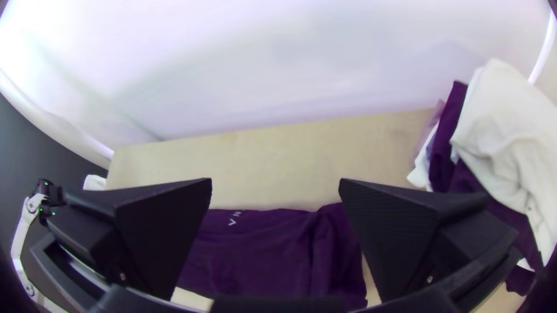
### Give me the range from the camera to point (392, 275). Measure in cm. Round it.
5

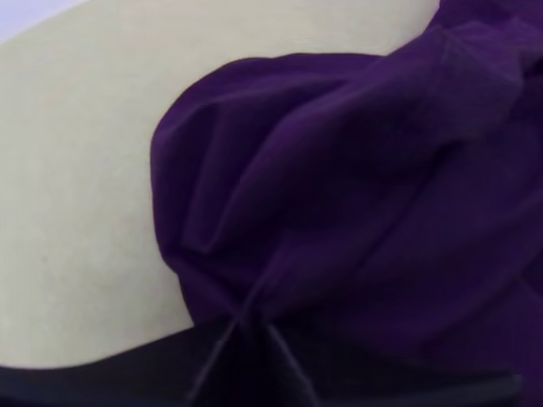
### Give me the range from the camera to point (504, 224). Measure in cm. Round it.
14

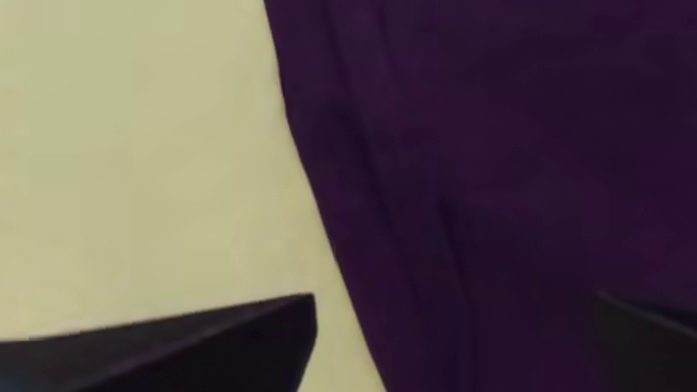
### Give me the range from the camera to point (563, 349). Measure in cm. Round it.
22

